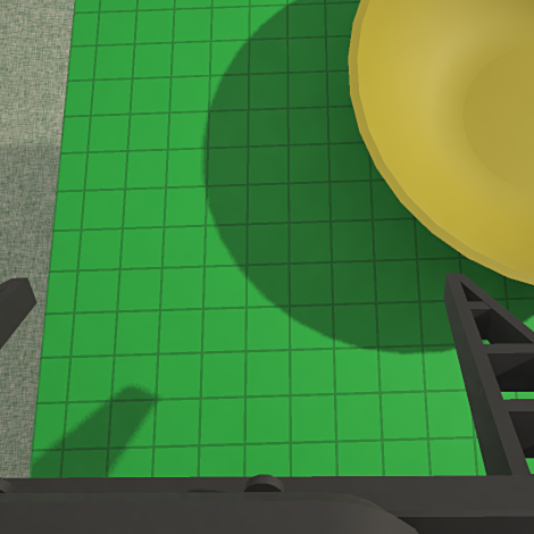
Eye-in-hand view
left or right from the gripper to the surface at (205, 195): left
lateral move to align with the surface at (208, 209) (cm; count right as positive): -3
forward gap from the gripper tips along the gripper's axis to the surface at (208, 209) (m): 0.08
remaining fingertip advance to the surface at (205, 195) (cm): 8
